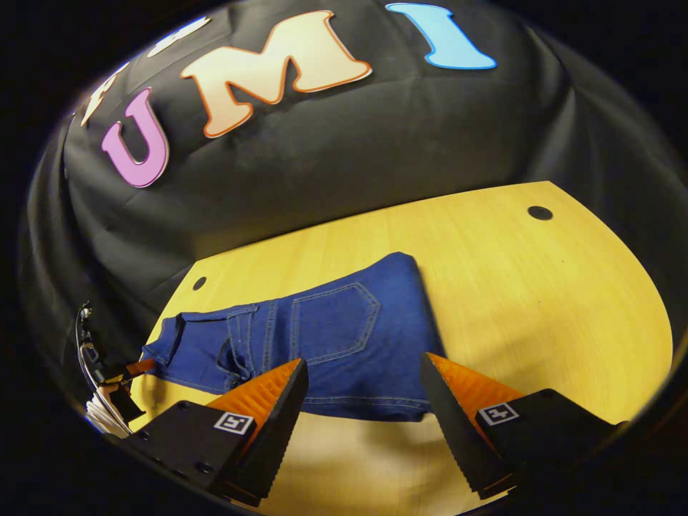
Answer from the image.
The depth of the spot at x=533, y=264 is 10.8 inches.
Going straight from the spot at x=348, y=282 to the jeans near x=332, y=337 covers 4.0 inches.
Along the depth axis, the spot at x=396, y=152 lies beyond the jeans near x=332, y=337 by 6.6 inches.
Between the spot at x=436, y=259 and the spot at x=380, y=207, the lens is nearest to the spot at x=436, y=259.
Measured in 3D, the distance from the spot at x=396, y=152 to the spot at x=533, y=264 is 14.8 inches.
The spot at x=348, y=282 is at a depth of 13.8 inches.
Measured from the camera, the spot at x=502, y=188 is 18.4 inches away.
The segment joining the spot at x=216, y=325 and the spot at x=502, y=188 has a length of 29.4 inches.
